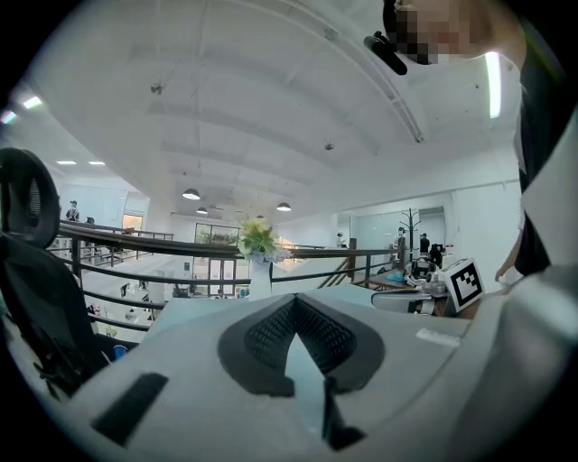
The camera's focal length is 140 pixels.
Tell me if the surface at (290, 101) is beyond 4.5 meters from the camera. Nope
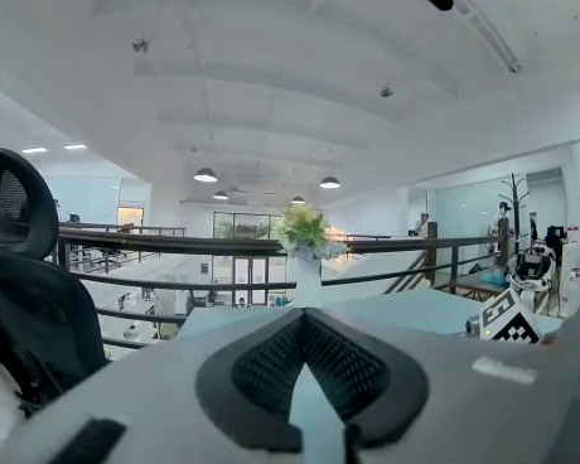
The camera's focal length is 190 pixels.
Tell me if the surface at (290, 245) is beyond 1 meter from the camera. Nope
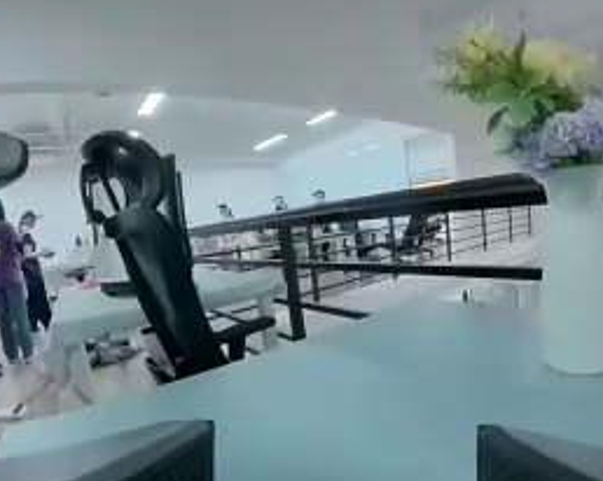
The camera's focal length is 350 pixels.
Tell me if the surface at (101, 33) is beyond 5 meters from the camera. Nope
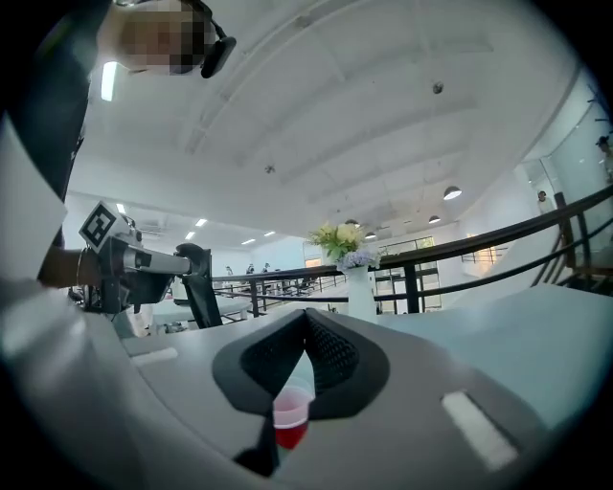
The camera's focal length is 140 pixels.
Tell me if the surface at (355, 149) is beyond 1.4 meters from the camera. Yep
